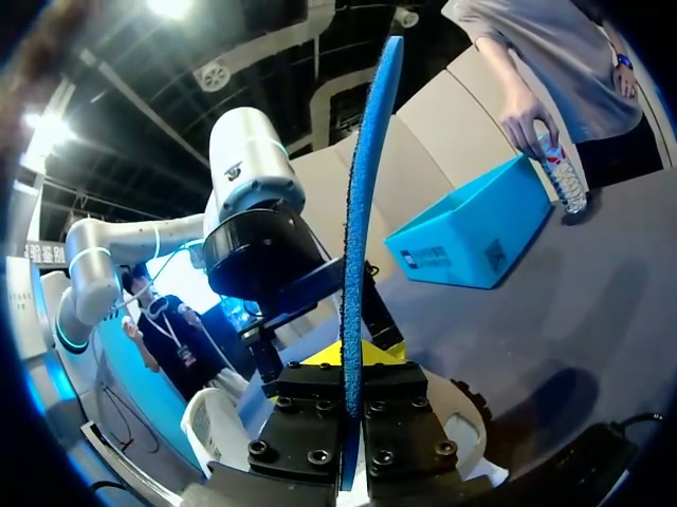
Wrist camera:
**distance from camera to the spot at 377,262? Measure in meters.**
Measured from the camera, the spot at 377,262 is 1.91 meters away.

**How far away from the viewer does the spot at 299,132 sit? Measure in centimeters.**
The spot at 299,132 has a depth from the camera of 469 centimeters.

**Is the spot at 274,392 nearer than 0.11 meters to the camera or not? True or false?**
False.

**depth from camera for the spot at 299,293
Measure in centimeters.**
From the viewpoint of this photo, the spot at 299,293 is 17 centimeters away.

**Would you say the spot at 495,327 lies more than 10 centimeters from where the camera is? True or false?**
True.

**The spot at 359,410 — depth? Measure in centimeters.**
From the lens, the spot at 359,410 is about 7 centimeters away.

